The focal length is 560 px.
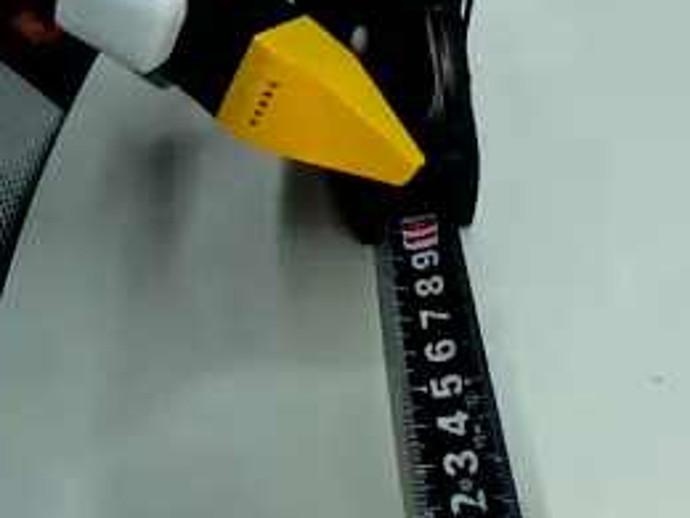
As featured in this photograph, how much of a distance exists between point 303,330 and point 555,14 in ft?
0.61

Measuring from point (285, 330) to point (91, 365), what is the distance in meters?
0.08

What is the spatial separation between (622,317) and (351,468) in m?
0.09

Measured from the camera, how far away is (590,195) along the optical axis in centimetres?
17.2

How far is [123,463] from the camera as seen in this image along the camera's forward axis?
0.16 meters

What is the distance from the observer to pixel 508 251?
0.17m

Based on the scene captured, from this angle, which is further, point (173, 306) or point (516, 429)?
point (173, 306)

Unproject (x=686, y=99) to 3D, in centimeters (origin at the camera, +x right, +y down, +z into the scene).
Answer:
(13.1, -6.6, 18.6)

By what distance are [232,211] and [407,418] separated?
111 millimetres

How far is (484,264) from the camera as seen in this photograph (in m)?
0.17

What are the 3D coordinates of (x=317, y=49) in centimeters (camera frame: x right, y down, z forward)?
(-0.8, -4.8, 12.5)

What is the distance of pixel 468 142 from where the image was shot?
153 millimetres

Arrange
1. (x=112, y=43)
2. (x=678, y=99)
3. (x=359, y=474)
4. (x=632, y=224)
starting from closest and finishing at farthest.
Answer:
(x=112, y=43) < (x=359, y=474) < (x=632, y=224) < (x=678, y=99)

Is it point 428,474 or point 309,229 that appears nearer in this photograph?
point 428,474

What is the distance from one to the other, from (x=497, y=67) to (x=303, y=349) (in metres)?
0.14

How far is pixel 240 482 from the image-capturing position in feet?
0.48

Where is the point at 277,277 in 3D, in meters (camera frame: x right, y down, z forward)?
(-0.022, 0.006, 0.184)

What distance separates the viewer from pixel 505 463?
0.12m

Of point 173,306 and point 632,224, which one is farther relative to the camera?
point 173,306

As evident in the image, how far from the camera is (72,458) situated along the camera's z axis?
0.544ft

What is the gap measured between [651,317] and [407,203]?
7.9 cm

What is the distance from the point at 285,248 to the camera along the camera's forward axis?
0.19m

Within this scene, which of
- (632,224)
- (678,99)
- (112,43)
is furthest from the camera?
(678,99)
